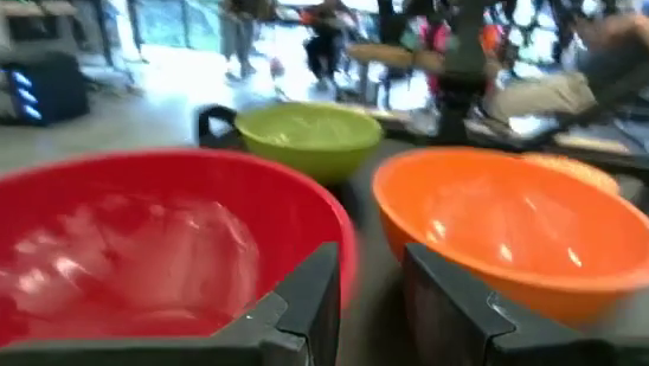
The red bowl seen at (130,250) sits 30.9 cm from the camera.
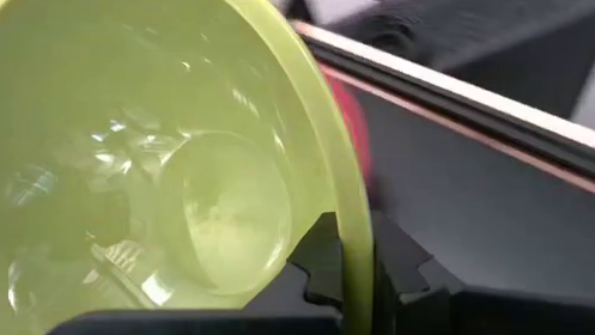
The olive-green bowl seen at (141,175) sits 17.9 cm from the camera.
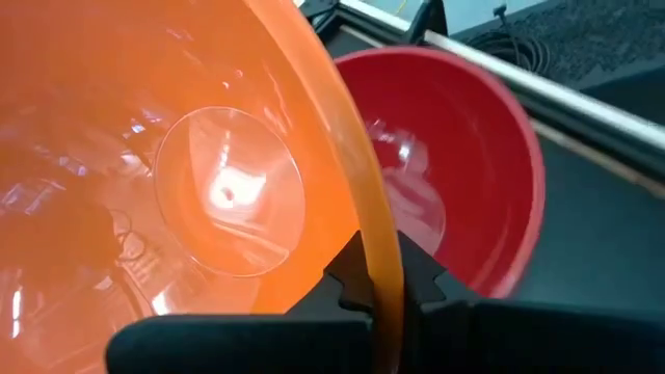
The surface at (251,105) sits 13.5 cm from the camera.
